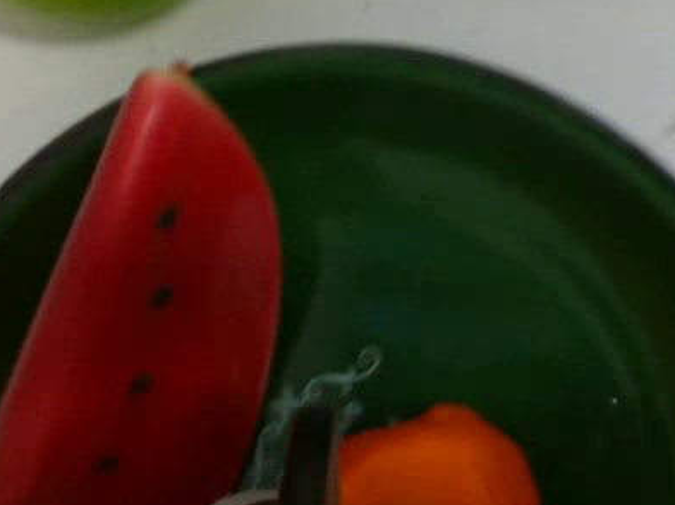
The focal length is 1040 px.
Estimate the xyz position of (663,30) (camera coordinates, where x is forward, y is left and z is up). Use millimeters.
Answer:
(273, -85, 58)

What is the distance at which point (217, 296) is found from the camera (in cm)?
22.6

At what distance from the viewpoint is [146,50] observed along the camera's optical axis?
286 millimetres

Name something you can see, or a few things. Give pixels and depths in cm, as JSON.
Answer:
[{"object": "orange fruit", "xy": [443, 493], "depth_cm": 21.2}]

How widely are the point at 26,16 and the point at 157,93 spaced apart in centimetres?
10.6

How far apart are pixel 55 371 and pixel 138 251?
0.090ft

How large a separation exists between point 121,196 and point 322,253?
75mm

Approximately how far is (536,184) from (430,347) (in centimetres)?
4.9

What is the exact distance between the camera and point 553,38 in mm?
275

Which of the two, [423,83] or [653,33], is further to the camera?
[653,33]

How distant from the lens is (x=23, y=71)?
0.948 ft

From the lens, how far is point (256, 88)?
25.0 centimetres

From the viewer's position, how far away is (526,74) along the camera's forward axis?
0.273 m

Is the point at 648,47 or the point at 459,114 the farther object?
the point at 648,47

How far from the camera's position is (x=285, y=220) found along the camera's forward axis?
0.265m

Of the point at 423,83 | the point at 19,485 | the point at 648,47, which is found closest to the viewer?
the point at 19,485

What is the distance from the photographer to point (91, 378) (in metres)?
0.202

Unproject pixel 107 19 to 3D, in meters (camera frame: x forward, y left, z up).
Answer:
(0.287, 0.061, 0.062)
